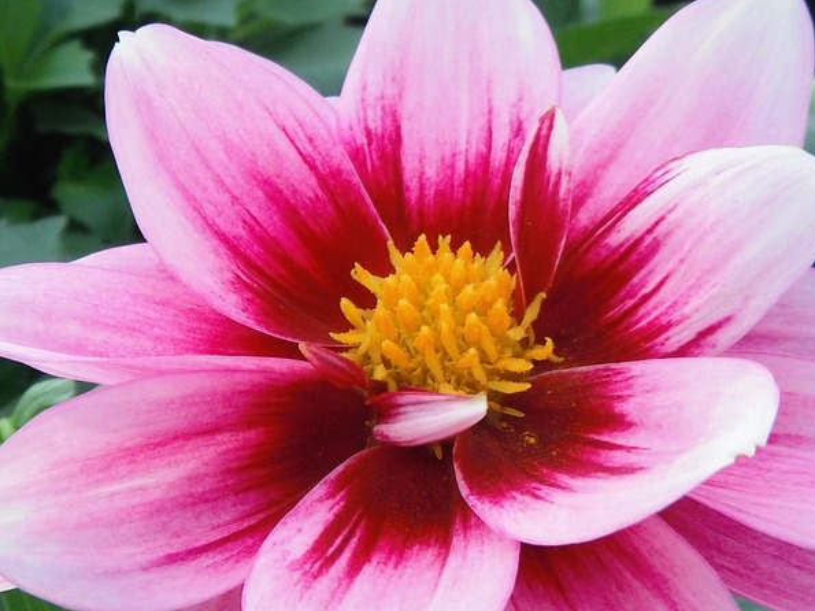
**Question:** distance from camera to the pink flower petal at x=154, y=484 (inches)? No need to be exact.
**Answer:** 6 inches

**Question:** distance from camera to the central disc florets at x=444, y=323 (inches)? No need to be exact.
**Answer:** 7 inches

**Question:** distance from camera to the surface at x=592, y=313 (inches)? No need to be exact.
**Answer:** 7 inches

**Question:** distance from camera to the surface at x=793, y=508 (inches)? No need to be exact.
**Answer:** 6 inches

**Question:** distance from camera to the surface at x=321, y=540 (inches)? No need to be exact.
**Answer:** 6 inches

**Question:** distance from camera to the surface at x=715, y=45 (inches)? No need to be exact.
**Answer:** 7 inches

